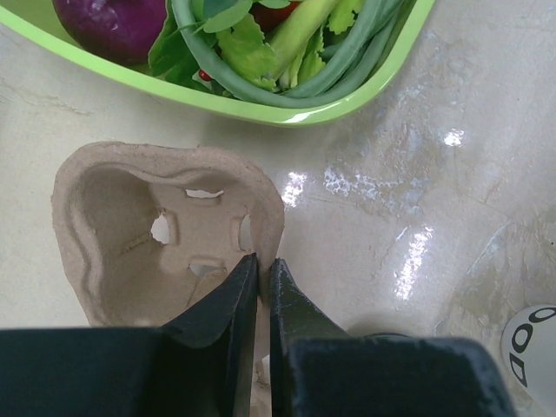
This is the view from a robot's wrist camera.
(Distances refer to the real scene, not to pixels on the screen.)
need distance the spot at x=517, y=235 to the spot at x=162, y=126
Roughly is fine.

28 cm

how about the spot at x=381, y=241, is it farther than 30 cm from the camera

no

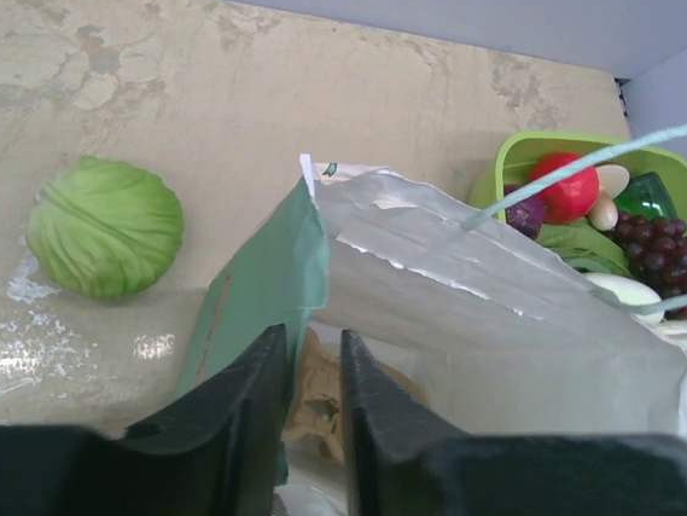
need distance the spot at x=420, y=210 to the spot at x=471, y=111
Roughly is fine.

44 cm

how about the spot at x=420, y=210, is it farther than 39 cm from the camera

no

